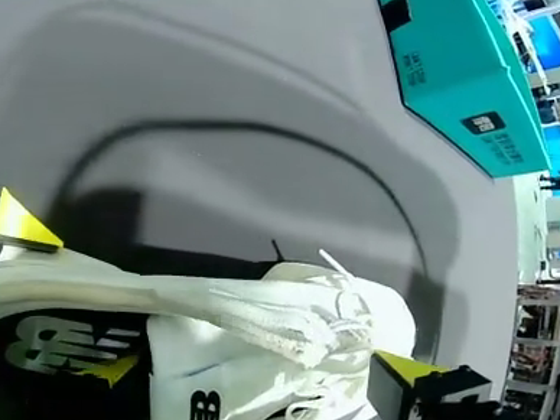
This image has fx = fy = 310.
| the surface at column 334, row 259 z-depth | 0.237 m |
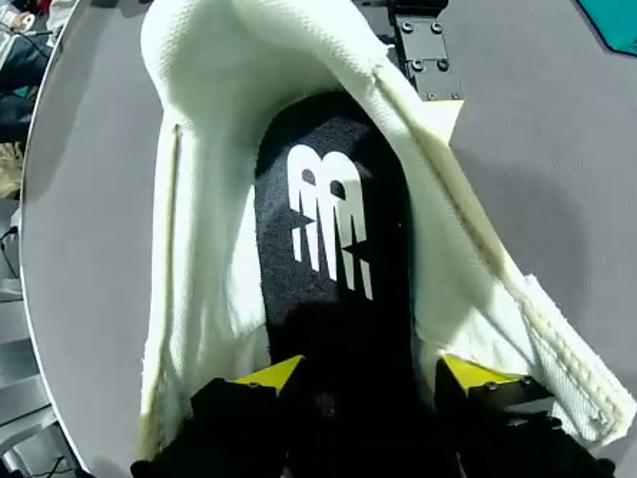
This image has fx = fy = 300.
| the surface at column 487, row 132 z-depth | 0.140 m |
